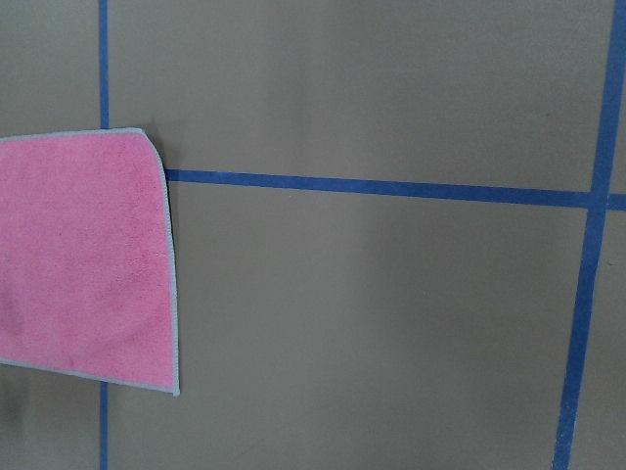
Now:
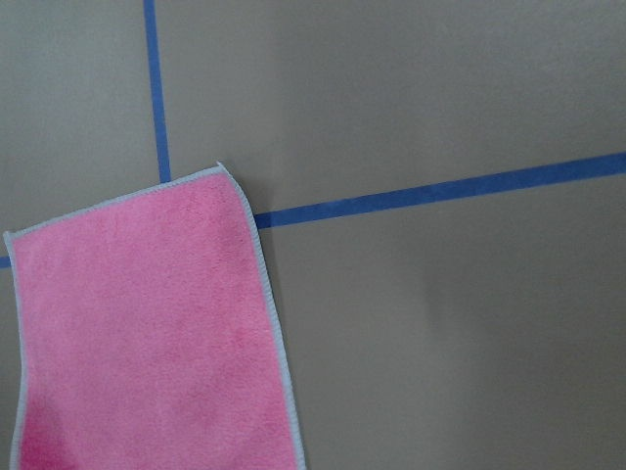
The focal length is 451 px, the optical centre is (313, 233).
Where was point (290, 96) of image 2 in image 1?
[203, 85]
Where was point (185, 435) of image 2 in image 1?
[101, 315]
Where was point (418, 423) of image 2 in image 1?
[251, 331]
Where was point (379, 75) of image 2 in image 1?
[266, 87]
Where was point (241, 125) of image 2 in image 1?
[164, 98]
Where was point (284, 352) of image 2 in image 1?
[174, 272]
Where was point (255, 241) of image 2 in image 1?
[164, 190]
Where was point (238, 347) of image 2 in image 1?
[143, 262]
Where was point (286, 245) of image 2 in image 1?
[185, 197]
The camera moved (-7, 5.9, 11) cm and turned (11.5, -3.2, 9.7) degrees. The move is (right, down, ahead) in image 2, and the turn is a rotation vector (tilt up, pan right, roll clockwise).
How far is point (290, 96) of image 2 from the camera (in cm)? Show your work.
Same point in image 1: (203, 85)
Lens distortion: small
Without the rotation = (203, 85) rotated by (-11.5, 3.2, -9.7) degrees = (218, 198)
Disparity in y = 198 − 96 = 102 px
Pixels from centre = 198 − 233 = -35 px
Depth = (focal length × move down − pixels from centre × move ahead) ÷ disparity = (451 × 5.9 − (-35) × 11) ÷ 102 = (2660.9 − (-385)) ÷ 102 = 3045.9 ÷ 102 = 29.9 cm
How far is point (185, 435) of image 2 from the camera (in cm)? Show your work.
Same point in image 1: (101, 315)
Lens distortion: small
Without the rotation = (101, 315) rotated by (-11.5, 3.2, -9.7) degrees = (143, 445)
Disparity in x = 143 − 185 = -42 px
Pixels from centre = 143 − 313 = -170 px
Depth = (focal length × move right − pixels from centre × move ahead) ÷ disparity = (451 × (-7) − (-170) × 11) ÷ (-42) = (-3157 − (-1870)) ÷ (-42) = -1287 ÷ (-42) = 30.6 cm
